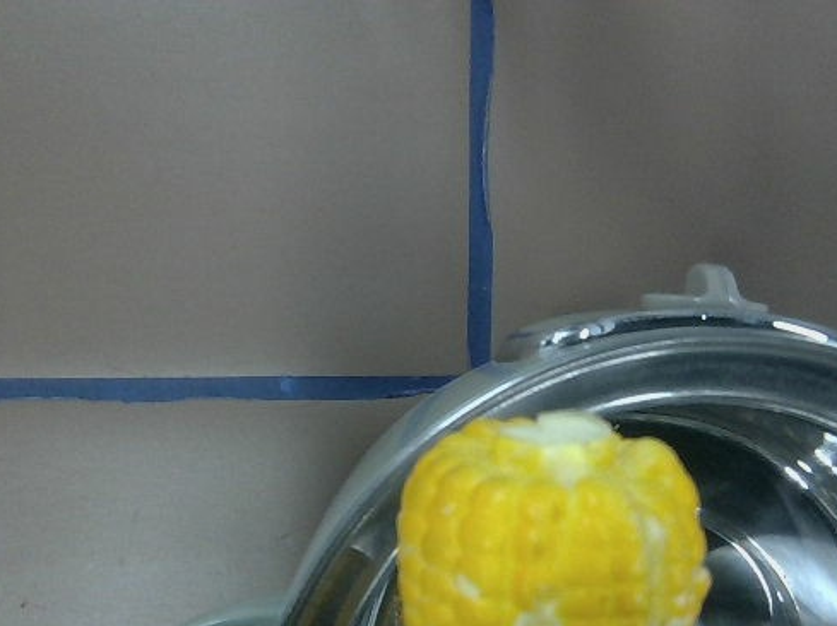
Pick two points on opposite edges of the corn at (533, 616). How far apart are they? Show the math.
Physical span ≈ 4.7 cm
Endpoints: (403, 616), (697, 616)
Span in the image = 697 - 403 = 294 px
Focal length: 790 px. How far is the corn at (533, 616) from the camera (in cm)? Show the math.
Distance = focal length * physical span / span in the image = 790 * 4.7 / 294 = 12.6 cm
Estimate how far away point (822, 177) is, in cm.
32.4
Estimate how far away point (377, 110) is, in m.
0.312
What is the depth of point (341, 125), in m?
0.312
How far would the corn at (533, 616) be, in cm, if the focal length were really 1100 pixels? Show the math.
Distance = focal length * physical span / span in the image = 1100 * 4.7 / 294 = 17.6 cm
